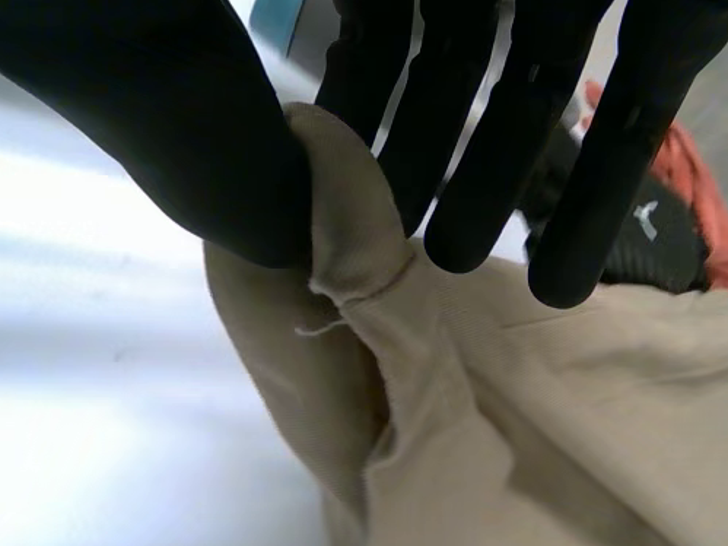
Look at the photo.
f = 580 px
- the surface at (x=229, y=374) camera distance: 13 inches
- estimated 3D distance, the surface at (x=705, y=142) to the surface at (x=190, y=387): 34 inches
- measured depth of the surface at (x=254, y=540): 11 inches
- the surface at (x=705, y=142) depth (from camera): 33 inches
